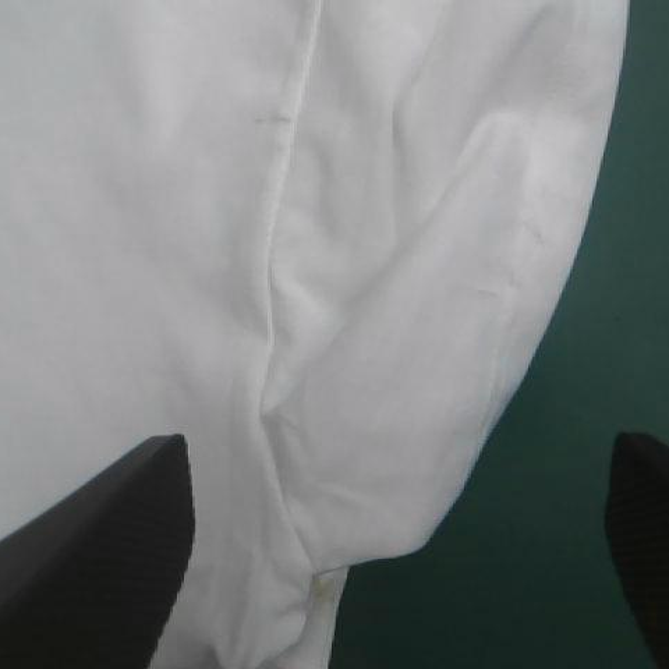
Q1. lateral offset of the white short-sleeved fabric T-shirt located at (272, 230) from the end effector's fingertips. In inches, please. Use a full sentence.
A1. The off-center distance of the white short-sleeved fabric T-shirt from the gripper centerline is 1.5 inches left.

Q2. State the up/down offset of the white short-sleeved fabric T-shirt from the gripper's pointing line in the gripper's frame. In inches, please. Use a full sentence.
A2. The gripper's vertical error to the white short-sleeved fabric T-shirt, expressed in its own frame, is 0.7 inches up.

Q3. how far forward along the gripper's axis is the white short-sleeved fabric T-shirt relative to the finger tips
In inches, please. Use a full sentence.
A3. Depth-wise, along the approach, the white short-sleeved fabric T-shirt lies in front of the fingers by 4.1 inches.

